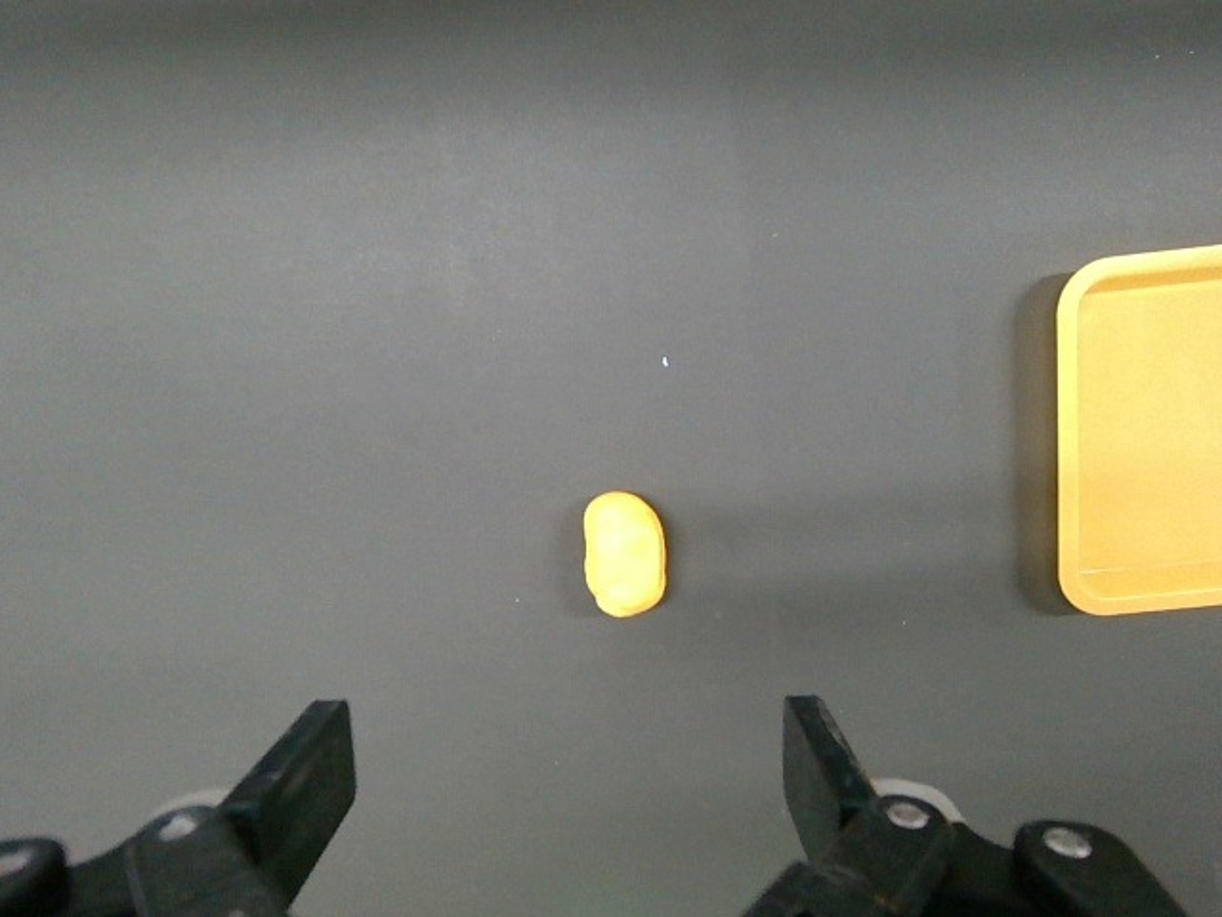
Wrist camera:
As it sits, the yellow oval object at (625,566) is 4 cm tall.
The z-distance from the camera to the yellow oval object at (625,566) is 54 cm.
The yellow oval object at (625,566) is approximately 6 cm in width.
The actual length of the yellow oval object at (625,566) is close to 9 cm.
